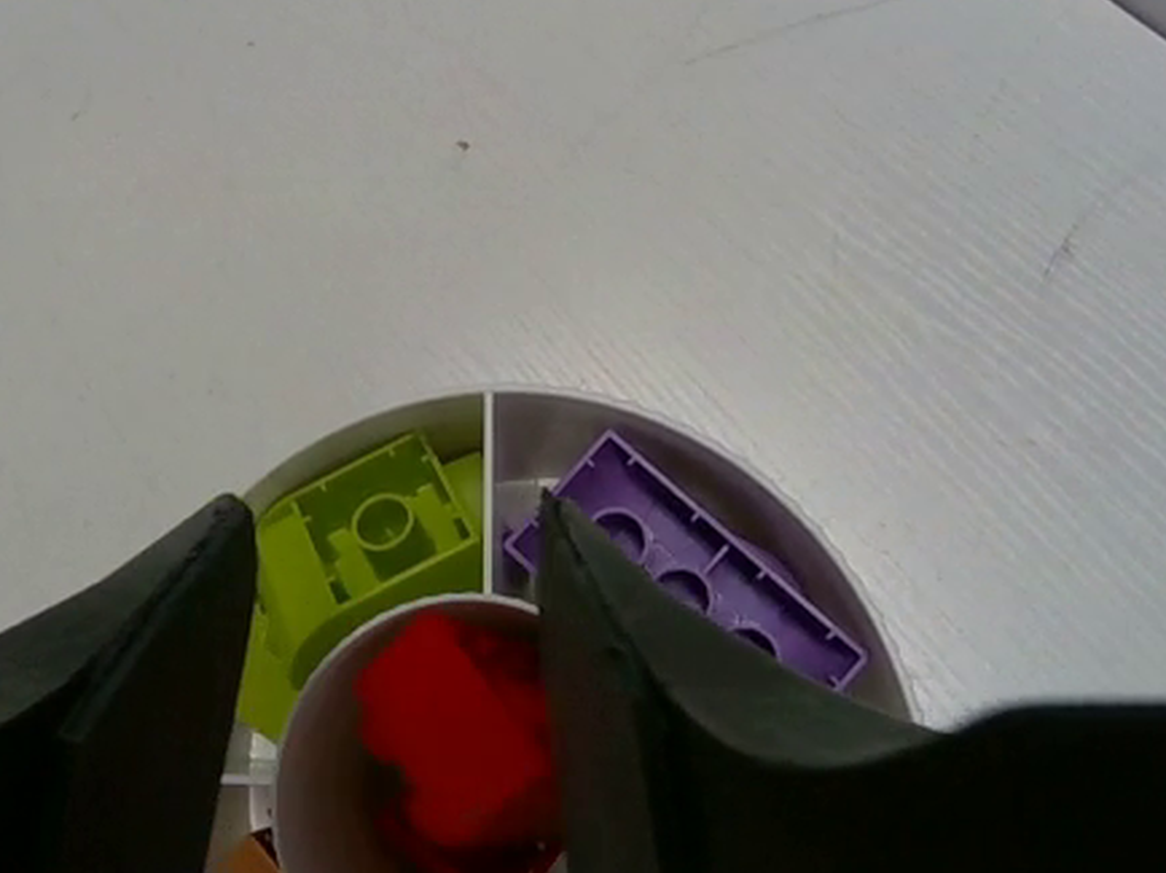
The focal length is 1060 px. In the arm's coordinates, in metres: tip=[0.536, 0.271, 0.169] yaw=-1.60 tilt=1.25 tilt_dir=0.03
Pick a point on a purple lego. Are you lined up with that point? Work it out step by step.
Purple lego: at (726, 578)
Going straight down, the gripper lands at: (457, 591)
Error right in the image ≈ 0.050 m
Error up in the image ≈ 0.002 m
Image right, in the arm's axes = (cos(yaw), sin(yaw)) = (cos(-1.60), sin(-1.60)) = (-0.029, -1.000)
Image up, in the arm's axes = (-sin(yaw), cos(yaw)) = (1.000, -0.029)
Move = error right × image right + error up × image up = 0.050 × (-0.029, -1.000) + 0.002 × (1.000, -0.029) = (0.001, -0.050) m
Goal = tip + move = (0.536, 0.271) + (0.001, -0.050) = (0.537, 0.221) m
Distance to move = √(0.001² + (-0.050)²) = 0.050 m
Lined up (within 0.02 m)? 0.050 ≥ 0.02, so no
